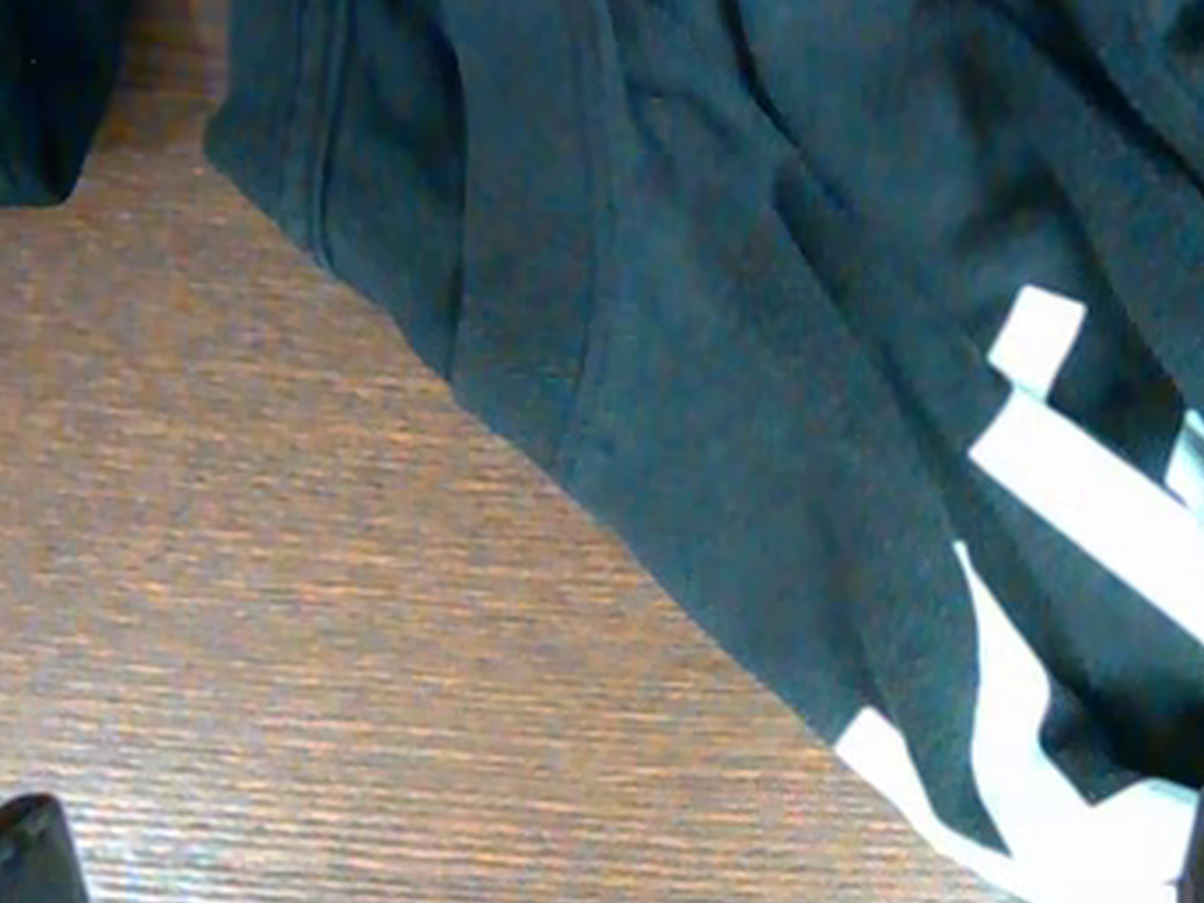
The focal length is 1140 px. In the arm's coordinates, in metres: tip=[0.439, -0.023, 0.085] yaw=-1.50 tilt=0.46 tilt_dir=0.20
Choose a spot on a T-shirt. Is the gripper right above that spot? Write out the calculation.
T-shirt: at (1051, 208)
Spot straight below the gripper: (668, 655)
Offset right in the image ≈ 0.056 m
Offset up in the image ≈ 0.070 m
Image right, in the arm's axes = (cos(yaw), sin(yaw)) = (cos(-1.50), sin(-1.50)) = (0.071, -0.997)
Image up, in the arm's axes = (-sin(yaw), cos(yaw)) = (0.997, 0.071)
Move = offset right · image right + offset up · image up = 0.056 · (0.071, -0.997) + 0.070 · (0.997, 0.071) = (0.074, -0.051) m
New position = tip + move = (0.439, -0.023) + (0.074, -0.051) = (0.513, -0.074) m
Distance to move = √(0.074² + (-0.051)²) = 0.090 m
Lined up (within 0.02 m)? 0.090 ≥ 0.02, so no
